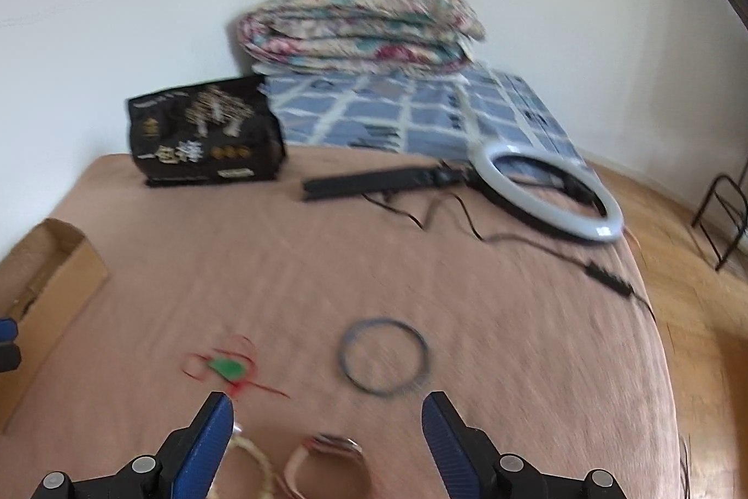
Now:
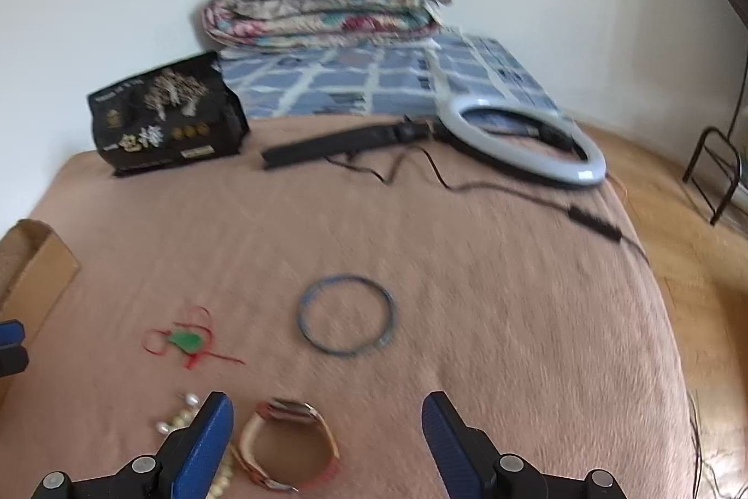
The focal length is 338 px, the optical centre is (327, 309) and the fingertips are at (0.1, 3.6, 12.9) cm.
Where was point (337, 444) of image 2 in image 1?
[375, 476]
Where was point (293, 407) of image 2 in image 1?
[337, 442]
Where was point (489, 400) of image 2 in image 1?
[508, 443]
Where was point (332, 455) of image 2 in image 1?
[370, 486]
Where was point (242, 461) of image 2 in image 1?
[287, 489]
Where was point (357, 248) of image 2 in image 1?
[396, 293]
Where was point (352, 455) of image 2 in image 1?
[387, 487]
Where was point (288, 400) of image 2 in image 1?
[333, 435]
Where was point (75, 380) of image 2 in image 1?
[104, 393]
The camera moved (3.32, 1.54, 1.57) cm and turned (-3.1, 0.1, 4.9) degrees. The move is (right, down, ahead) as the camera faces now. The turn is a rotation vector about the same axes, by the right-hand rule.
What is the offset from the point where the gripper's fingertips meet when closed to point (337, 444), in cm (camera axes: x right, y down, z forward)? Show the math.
Same point in image 1: (375, 476)
Lens distortion: too large to triangulate
Depth ≈ 19.2 cm
Right of the camera ≈ 0.6 cm
Down from the camera ≈ 8.1 cm
From the fingertips = (right, down, depth) - fingertips = (0.6, 8.1, 19.2) - (0.1, 3.6, 12.9) = (0.5, 4.5, 6.3) cm
Would closing now pinch that exact spot? no
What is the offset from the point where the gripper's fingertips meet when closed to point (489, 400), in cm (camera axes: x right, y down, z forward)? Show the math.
Same point in image 1: (508, 443)
Lens distortion: too large to triangulate
Depth ≈ 19.3 cm
Right of the camera ≈ 10.4 cm
Down from the camera ≈ 5.9 cm
From the fingertips = (right, down, depth) - fingertips = (10.4, 5.9, 19.3) - (0.1, 3.6, 12.9) = (10.3, 2.3, 6.4) cm
Would closing now pinch that exact spot? no
